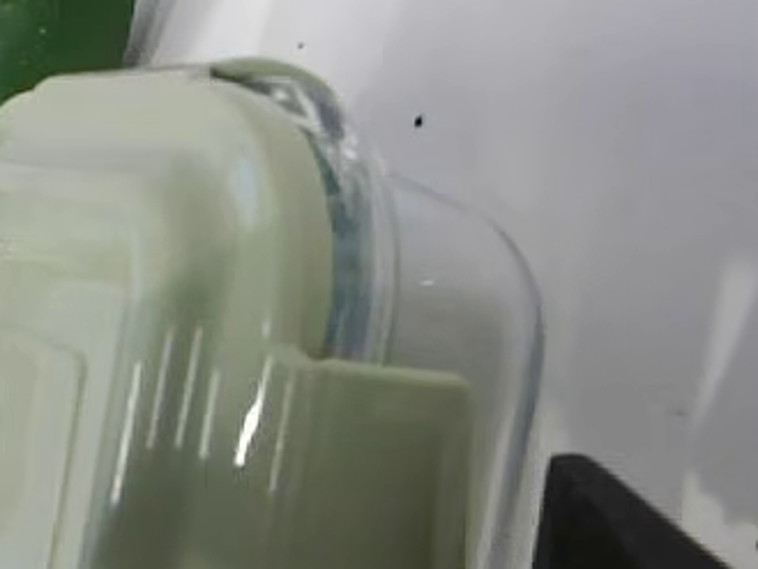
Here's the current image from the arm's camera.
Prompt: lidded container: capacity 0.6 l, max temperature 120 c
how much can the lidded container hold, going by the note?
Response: 0.6 l

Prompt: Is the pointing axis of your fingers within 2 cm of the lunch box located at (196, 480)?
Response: yes

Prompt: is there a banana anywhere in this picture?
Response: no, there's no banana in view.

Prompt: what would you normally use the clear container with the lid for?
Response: storing food

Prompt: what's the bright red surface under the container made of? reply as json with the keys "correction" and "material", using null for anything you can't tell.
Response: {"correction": "the surface is white or pale grey, not bright red", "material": null}

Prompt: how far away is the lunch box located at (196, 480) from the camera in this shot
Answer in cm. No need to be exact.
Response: I'd estimate 12 cm.

